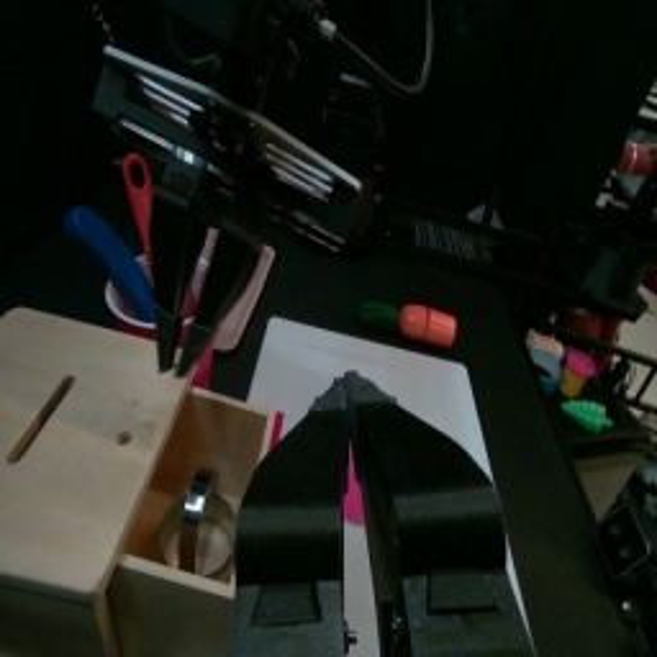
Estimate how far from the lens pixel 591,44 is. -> 0.579 metres
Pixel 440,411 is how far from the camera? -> 0.416 metres
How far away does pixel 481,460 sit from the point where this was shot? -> 0.384 metres
